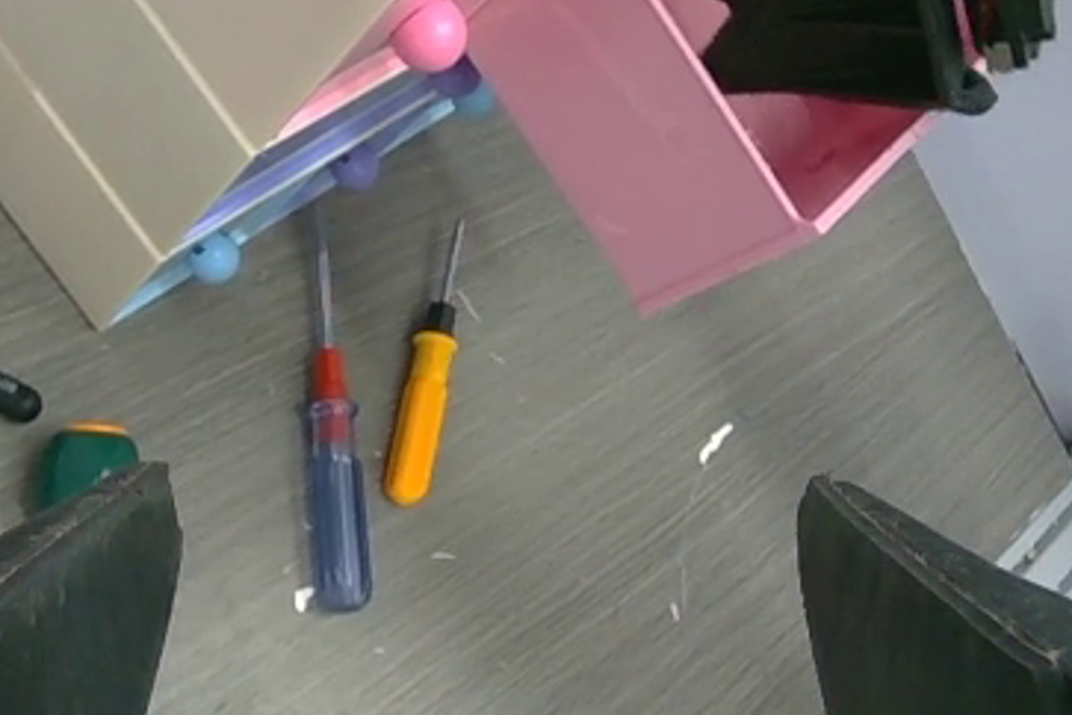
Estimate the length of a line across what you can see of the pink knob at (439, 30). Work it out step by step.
Physical size ≈ 1.8 cm
Endpoints: (406, 64), (459, 12)
Size in pixels = √((459 − 406)² + (64 − 12)²) = 74 px
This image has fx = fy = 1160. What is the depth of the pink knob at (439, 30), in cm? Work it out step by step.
Depth = focal length × physical size ÷ size in pixels = 1160 × 1.8 ÷ 74 = 28.2 cm
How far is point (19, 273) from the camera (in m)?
0.419
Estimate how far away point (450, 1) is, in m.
0.294
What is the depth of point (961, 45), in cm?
30.2
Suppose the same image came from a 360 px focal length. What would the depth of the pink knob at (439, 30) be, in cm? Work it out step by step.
Depth = focal length × physical size ÷ size in pixels = 360 × 1.8 ÷ 74 = 8.8 cm
